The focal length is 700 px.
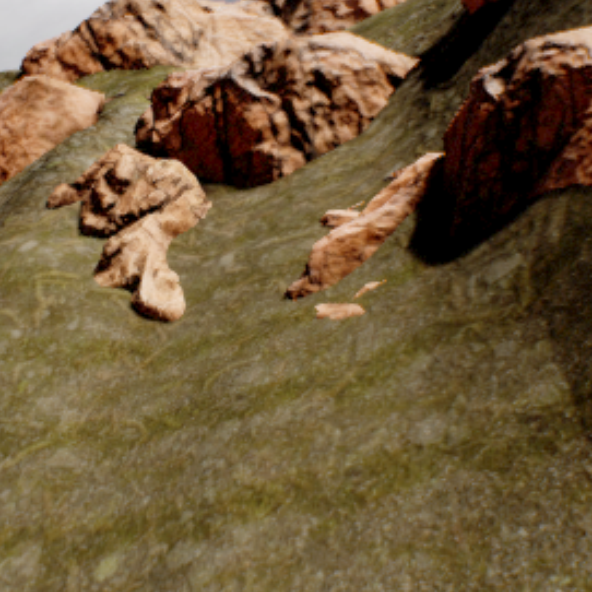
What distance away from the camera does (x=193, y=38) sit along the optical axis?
5855 cm

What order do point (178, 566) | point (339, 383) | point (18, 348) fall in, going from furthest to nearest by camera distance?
point (18, 348)
point (339, 383)
point (178, 566)

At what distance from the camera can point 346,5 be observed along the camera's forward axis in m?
59.8

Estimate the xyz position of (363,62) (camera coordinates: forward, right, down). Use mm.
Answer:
(30142, 2839, -10264)

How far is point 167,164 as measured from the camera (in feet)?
92.2

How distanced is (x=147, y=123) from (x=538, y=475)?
3049cm

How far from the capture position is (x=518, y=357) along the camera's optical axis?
12940 mm

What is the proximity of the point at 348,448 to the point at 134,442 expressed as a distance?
5.93m

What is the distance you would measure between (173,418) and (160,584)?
498 centimetres

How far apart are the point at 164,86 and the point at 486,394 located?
26.3m

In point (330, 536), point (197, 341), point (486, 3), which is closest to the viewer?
point (330, 536)

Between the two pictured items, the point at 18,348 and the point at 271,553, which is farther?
the point at 18,348

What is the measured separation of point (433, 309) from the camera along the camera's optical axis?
15.6 m

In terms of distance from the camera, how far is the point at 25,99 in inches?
1432

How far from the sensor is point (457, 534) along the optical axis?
1085cm

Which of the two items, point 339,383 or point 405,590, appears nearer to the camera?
point 405,590

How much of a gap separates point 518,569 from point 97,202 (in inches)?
828

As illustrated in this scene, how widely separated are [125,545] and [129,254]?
40.0 ft

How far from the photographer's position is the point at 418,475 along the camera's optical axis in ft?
39.6

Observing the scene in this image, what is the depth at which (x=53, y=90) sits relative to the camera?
3686 centimetres

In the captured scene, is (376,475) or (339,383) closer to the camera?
(376,475)

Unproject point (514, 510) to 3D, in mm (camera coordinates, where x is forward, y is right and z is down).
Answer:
(10651, 2881, 2838)

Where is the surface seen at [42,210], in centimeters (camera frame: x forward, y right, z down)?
(2862, -1095, -370)
